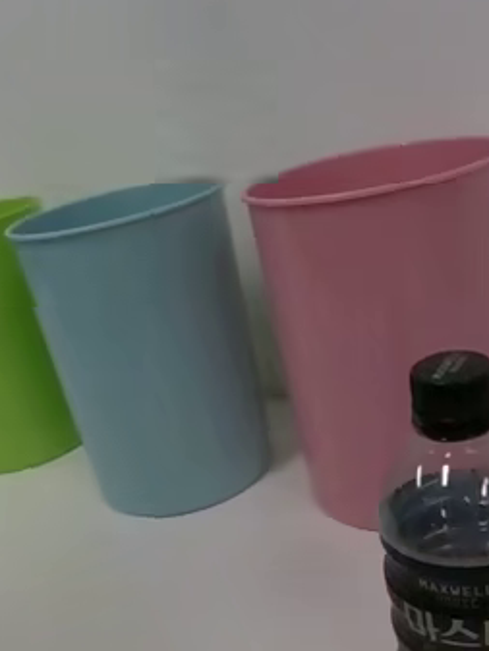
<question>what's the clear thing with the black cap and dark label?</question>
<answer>a plastic drink bottle</answer>
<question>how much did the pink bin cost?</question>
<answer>i can't tell the price from a photo.</answer>
<question>Need depth of the bottle at 468,570 from the camera. I need it in centimetres.</question>
<answer>26</answer>
<question>Depth estimate for pixel 6,176, please. I need it in centimetres.</question>
<answer>80</answer>
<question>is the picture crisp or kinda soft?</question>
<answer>kinda soft and a bit blurry</answer>
<question>Tell me the distance between the camera and pixel 132,255. I need it in centimetres.</question>
<answer>50</answer>
<question>Which one's further back, pixel 447,296 or pixel 455,159?</question>
<answer>pixel 455,159</answer>
